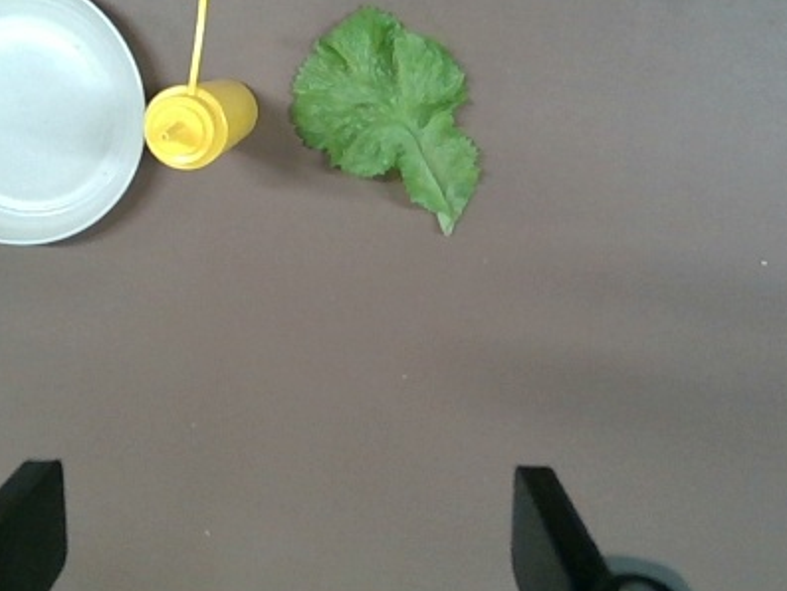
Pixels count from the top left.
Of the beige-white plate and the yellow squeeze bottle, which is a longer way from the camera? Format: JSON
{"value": "beige-white plate"}

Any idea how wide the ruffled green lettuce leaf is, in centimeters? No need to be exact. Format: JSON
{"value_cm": 14}

